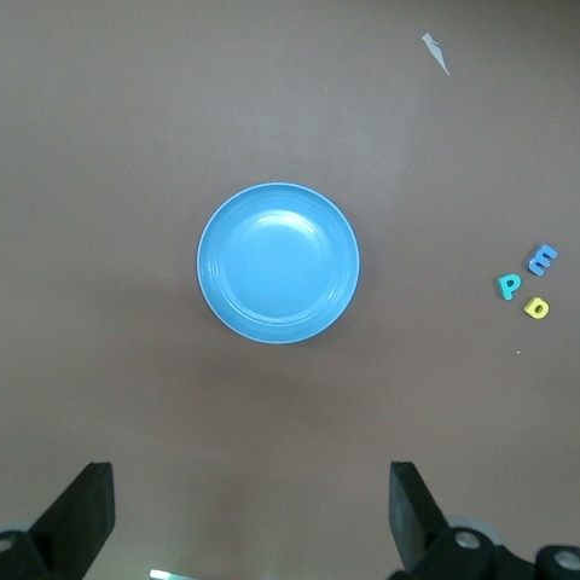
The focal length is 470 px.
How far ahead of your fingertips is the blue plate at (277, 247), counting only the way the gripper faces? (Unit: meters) 0.429 meters ahead.
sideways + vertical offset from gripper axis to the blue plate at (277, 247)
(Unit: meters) You'd move 0.003 meters to the right and 0.085 meters up.
